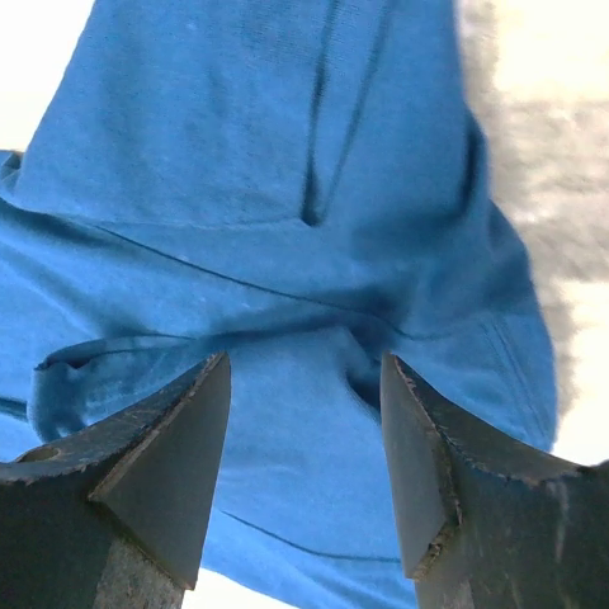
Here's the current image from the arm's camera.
is the gripper right of the navy cloth seen at (250,178)
Reply YES or NO. -> YES
Looking at this photo, what's the depth of the navy cloth seen at (250,178)? Use mm. Leave out the unit. -> 163
